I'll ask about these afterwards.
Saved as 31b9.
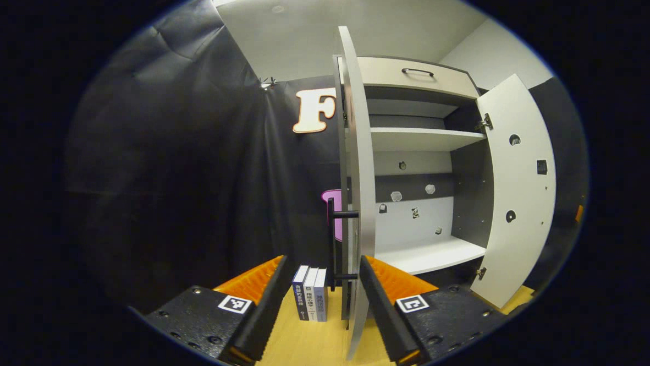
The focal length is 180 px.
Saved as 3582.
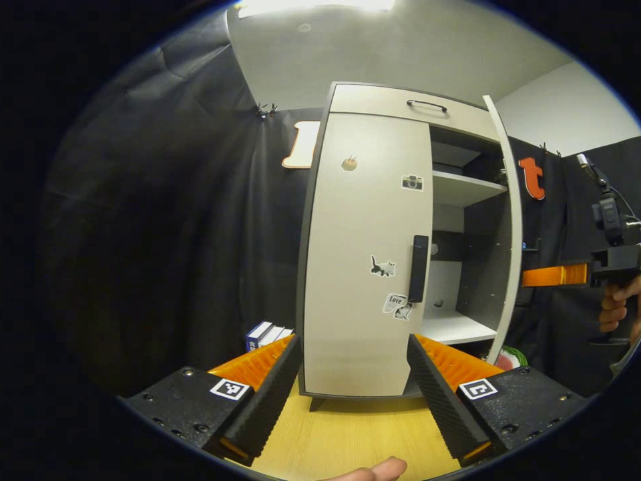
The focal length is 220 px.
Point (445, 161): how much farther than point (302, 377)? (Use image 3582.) 21.8 cm behind.
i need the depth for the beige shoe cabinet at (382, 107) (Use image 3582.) Maybe 43.3 cm.
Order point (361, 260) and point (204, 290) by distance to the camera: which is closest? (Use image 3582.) That's point (361, 260).
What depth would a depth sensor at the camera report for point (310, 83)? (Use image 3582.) Maybe 106.7 cm.
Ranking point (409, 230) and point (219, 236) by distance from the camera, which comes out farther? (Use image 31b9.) Probably point (409, 230).
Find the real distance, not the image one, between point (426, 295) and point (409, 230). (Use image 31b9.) About 71.6 cm, straight-line.
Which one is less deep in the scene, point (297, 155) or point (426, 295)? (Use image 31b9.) Should be point (426, 295).
